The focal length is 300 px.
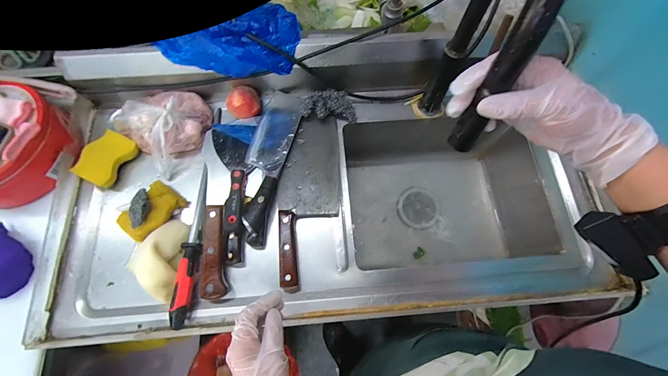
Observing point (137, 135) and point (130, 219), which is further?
point (137, 135)

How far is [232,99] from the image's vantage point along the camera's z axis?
58.6cm

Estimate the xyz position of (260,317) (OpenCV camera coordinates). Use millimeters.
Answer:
(-95, 168, 383)

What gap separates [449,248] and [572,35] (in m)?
0.516

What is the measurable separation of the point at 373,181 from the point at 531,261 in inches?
15.63

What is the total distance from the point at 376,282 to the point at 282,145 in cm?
31.8

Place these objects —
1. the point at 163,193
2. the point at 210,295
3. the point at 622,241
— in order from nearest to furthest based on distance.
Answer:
the point at 622,241 < the point at 210,295 < the point at 163,193

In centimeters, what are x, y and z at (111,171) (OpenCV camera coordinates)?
(-43.3, -3.2, 57.6)

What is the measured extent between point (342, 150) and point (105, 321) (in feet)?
1.680

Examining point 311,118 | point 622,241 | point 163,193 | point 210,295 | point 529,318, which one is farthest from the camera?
point 529,318

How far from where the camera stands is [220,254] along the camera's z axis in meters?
0.524

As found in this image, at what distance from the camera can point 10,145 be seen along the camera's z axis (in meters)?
0.486

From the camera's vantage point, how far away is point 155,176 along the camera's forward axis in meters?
0.600

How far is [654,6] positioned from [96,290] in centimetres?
106.7

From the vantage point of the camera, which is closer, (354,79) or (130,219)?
(130,219)

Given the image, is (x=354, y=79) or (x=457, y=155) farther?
(x=457, y=155)

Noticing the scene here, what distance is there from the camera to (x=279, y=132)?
1.965 ft

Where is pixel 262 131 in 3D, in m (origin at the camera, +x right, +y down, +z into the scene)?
(-0.145, -0.114, 0.599)

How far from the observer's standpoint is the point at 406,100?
65.7cm

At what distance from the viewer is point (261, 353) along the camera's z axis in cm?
33.9

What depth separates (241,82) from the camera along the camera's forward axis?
0.624 meters

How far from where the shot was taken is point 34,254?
52.6cm

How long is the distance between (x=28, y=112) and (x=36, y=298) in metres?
0.318
